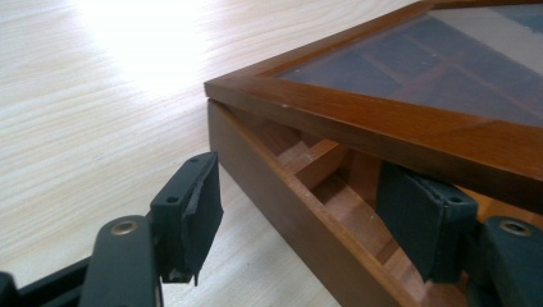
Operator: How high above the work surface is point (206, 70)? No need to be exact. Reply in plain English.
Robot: Its height is 0.00 metres.
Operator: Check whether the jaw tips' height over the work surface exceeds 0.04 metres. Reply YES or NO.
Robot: YES
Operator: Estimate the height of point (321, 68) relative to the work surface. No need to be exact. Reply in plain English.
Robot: Its height is 0.06 metres.
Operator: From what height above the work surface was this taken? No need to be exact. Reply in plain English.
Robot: It's 0.17 metres up.
